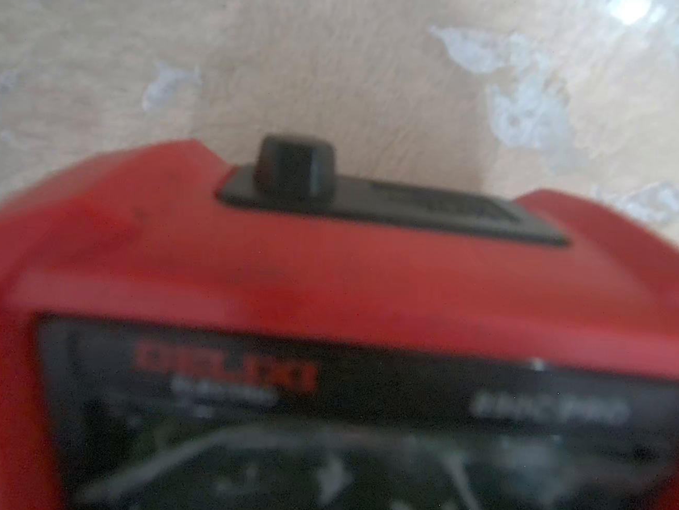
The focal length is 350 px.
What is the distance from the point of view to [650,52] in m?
0.068

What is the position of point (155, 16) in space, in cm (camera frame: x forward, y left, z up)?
(6.0, 3.3, 4.0)

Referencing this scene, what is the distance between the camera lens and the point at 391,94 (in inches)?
2.67

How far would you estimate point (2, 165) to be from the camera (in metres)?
0.067

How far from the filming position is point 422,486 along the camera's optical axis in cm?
4.0

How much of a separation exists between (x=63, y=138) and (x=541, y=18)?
0.310ft

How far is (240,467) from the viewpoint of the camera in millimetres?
38

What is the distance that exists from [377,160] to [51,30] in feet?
0.210

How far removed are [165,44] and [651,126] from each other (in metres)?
0.099

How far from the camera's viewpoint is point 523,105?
7.0 cm

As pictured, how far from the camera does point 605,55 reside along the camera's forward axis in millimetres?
68

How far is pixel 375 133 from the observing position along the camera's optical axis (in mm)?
70

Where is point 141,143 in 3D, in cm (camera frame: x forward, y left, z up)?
(6.8, 4.0, 2.1)

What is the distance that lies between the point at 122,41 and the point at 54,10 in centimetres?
1.2

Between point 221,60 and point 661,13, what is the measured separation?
0.083m

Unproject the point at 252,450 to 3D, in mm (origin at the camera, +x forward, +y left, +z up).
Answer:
(38, 9, -19)

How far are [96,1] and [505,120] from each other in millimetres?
80

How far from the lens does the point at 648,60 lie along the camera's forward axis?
2.70 inches
